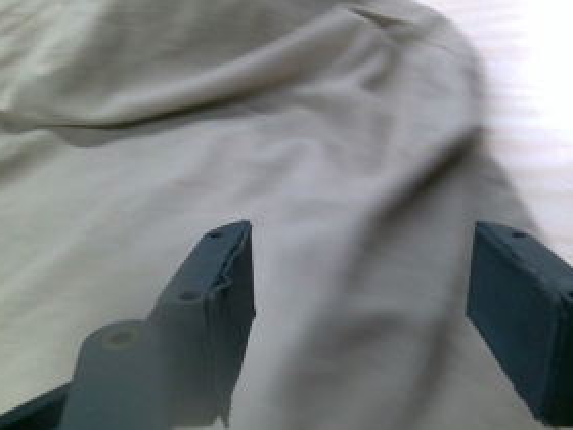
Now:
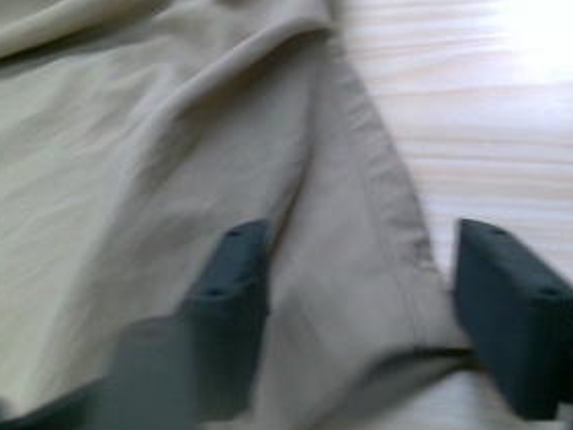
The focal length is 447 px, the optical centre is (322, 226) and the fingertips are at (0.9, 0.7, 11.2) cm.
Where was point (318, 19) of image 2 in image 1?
[474, 122]
